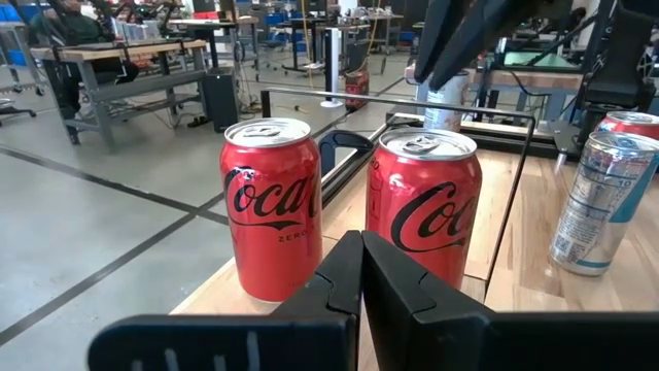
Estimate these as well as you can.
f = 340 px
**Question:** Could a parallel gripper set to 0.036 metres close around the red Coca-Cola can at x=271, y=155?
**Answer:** Nope.

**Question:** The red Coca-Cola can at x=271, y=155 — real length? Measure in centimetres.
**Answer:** Around 12.7 centimetres long.

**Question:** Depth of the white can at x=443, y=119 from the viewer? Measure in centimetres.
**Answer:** 51.4 centimetres, roughly.

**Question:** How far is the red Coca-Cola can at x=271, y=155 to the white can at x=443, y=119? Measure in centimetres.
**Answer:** Looks like 39.3 centimetres.

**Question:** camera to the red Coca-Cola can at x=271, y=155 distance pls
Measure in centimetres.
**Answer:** Somewhere near 19.2 centimetres.

